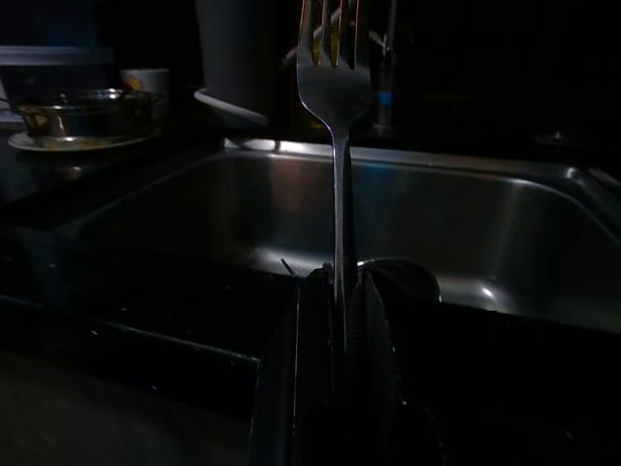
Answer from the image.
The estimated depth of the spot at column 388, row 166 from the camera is 56 centimeters.
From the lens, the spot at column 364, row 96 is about 14 centimeters away.
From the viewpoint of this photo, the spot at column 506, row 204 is 52 centimeters away.
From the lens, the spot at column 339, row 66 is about 15 centimeters away.
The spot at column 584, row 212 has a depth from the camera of 43 centimeters.
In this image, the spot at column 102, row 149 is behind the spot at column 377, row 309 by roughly 41 centimeters.
